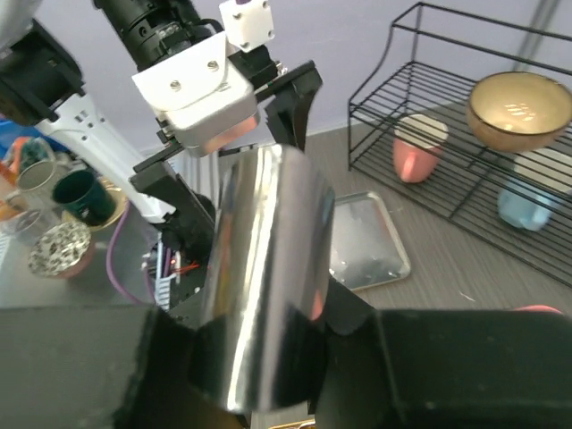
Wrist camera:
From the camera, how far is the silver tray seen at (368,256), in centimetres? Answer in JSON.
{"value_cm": 59.2}
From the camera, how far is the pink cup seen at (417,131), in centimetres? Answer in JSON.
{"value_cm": 54.4}
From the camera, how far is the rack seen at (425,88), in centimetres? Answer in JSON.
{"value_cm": 78.2}
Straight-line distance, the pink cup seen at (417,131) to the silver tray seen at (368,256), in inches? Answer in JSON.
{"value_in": 8.5}
